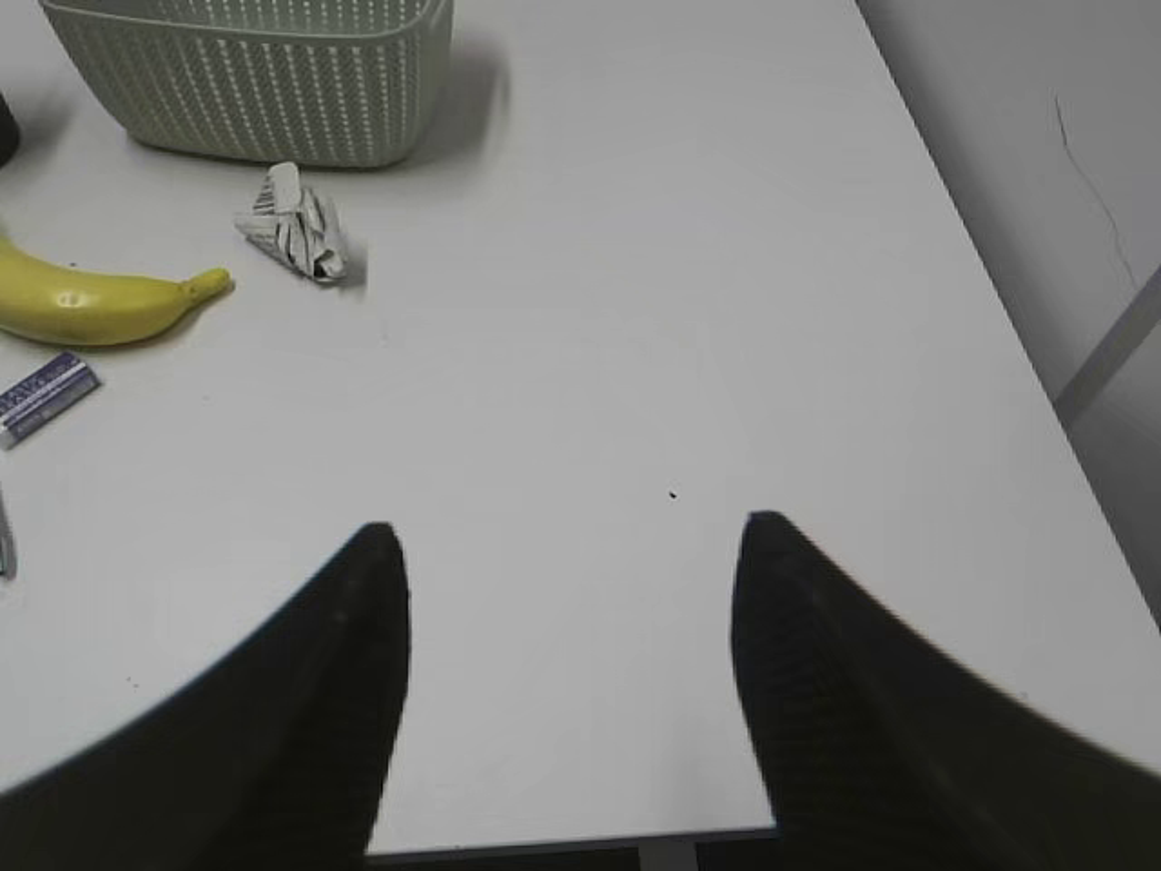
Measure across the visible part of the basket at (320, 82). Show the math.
True size ≈ 18.3 cm
Opposite edges: (87, 83), (441, 83)
Size in pixels = 441 - 87 = 354 px
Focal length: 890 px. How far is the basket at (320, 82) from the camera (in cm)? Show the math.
Depth = focal length · true size / size in pixels = 890 · 18.3 / 354 = 46.0 cm
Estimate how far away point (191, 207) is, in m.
0.482
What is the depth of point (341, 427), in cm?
39.7
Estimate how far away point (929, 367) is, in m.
0.431
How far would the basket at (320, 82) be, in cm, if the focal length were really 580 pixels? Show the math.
Depth = focal length · true size / size in pixels = 580 · 18.3 / 354 = 30.0 cm
